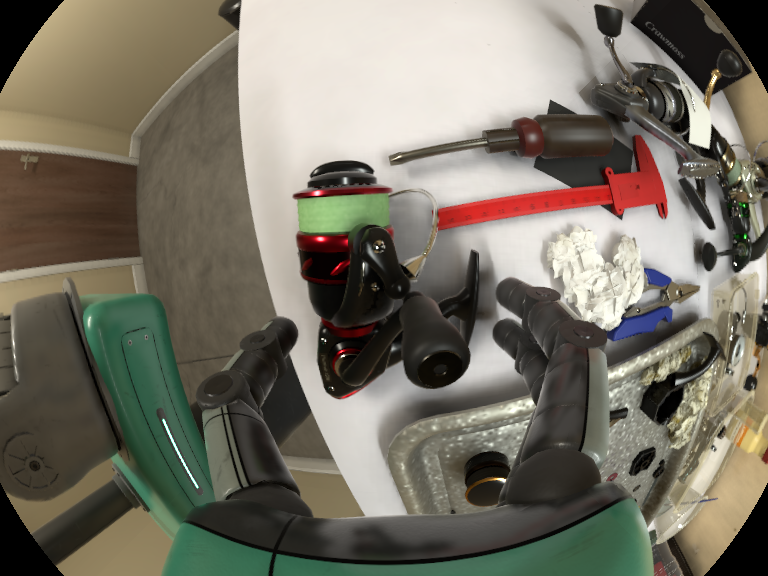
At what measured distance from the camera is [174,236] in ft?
3.84

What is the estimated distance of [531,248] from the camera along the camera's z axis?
0.14 metres

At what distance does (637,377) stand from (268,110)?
35.9 centimetres

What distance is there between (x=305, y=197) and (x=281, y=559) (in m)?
0.11

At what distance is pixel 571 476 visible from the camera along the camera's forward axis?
0.087 feet

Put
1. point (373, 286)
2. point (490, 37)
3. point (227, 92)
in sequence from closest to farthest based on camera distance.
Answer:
point (373, 286) → point (490, 37) → point (227, 92)

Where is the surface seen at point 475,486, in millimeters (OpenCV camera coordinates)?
(61, 132, 130)

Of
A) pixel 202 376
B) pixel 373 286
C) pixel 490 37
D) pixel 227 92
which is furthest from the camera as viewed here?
pixel 202 376

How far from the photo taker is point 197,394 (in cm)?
6.8

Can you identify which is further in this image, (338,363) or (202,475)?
(202,475)

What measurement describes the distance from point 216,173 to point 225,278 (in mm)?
550

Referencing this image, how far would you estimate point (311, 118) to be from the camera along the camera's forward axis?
6.07 inches

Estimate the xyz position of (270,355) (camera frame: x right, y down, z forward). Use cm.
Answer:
(-4.8, 2.9, 10.0)

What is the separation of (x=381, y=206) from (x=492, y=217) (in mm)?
70

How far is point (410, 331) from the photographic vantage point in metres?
0.06

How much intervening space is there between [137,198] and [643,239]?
2458 millimetres

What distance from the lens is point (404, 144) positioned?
144mm

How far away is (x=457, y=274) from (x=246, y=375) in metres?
0.12

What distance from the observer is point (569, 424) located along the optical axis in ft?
0.12

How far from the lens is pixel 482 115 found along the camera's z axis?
0.428 ft

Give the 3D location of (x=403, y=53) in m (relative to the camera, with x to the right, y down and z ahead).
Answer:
(0.014, -0.169, 0.133)

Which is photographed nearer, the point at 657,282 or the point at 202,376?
the point at 657,282

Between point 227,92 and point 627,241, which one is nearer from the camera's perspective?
point 627,241
